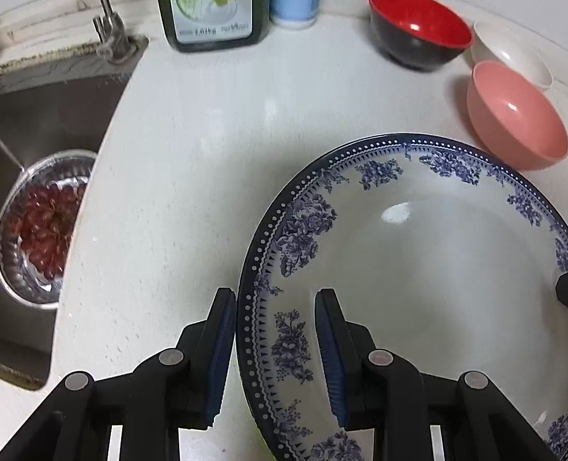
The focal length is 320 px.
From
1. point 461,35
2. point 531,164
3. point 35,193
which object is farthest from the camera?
point 35,193

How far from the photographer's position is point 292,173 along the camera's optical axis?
0.783 feet

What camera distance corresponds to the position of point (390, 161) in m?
0.165

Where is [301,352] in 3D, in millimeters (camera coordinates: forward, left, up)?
(125, -7, -50)

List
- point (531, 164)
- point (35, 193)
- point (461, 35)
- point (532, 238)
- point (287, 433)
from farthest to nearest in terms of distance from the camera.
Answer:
point (35, 193)
point (461, 35)
point (531, 164)
point (532, 238)
point (287, 433)

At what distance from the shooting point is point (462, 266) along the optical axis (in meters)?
0.165

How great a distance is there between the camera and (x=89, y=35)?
310mm

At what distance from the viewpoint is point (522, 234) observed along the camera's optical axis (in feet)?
0.543

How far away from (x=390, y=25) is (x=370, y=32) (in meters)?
0.099

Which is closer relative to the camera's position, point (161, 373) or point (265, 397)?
point (161, 373)

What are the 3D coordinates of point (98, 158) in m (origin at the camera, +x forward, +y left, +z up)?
(0.234, 0.156, 0.059)

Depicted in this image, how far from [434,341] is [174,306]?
15.6 cm

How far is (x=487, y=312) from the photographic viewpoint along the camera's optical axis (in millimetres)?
155

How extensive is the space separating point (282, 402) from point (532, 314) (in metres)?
0.154

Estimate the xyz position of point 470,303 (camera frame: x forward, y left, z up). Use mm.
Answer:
(158, -107, -42)

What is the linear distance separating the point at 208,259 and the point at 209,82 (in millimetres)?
173

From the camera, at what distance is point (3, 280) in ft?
1.029

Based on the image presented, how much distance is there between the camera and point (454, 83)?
1.004 feet

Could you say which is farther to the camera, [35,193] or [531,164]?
[35,193]

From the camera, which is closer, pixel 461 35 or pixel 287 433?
pixel 287 433

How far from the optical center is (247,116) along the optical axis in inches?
10.18

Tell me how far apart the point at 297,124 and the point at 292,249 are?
0.509ft

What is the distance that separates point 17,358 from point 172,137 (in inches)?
15.48
